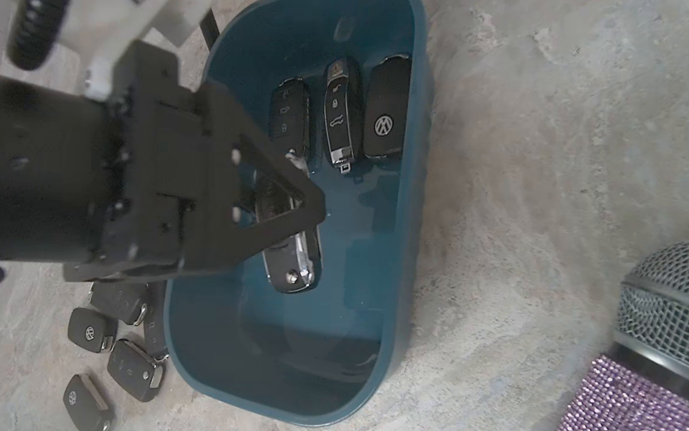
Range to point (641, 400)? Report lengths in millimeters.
approximately 166 mm

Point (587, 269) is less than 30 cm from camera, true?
yes

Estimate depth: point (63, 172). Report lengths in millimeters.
approximately 130 mm

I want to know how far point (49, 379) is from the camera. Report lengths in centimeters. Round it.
approximately 44 cm

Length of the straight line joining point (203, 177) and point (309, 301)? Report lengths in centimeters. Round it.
approximately 17 cm

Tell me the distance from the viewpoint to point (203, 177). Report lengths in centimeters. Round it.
approximately 14 cm

